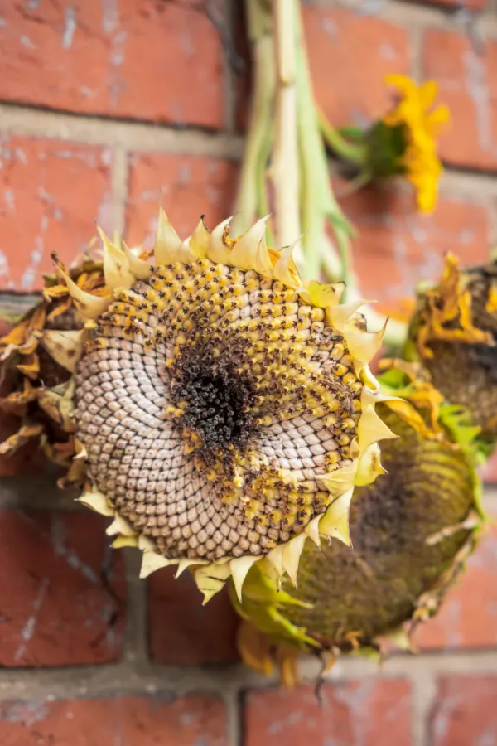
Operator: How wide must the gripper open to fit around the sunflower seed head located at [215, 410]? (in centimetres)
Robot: Roughly 11.5 cm
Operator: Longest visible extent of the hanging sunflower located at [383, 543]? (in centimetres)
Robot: Roughly 13.8 cm
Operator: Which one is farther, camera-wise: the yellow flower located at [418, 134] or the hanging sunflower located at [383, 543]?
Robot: The yellow flower
